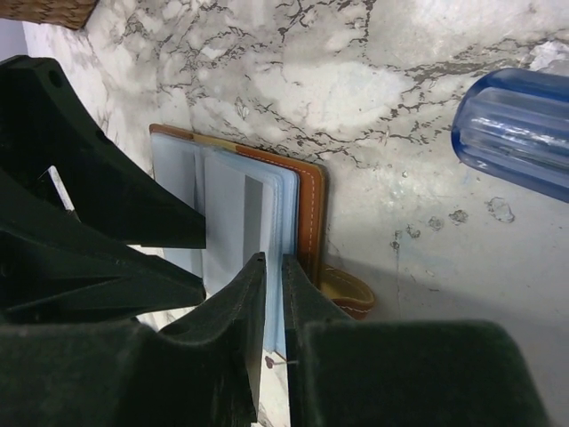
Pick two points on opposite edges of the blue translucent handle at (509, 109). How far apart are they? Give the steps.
Actual span ≈ 2.5 cm
Opposite edges: (509, 68), (509, 181)
Span in pixels = 181 − 68 = 113 px
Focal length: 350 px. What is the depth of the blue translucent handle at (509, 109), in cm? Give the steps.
Distance from the camera = focal length × actual span / span in pixels = 350 × 2.5 / 113 = 7.7 cm
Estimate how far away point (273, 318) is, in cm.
17.1
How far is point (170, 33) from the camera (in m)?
0.21
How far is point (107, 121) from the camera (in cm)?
33.4
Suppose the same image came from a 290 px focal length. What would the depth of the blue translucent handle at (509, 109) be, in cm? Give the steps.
Distance from the camera = focal length × actual span / span in pixels = 290 × 2.5 / 113 = 6.4 cm
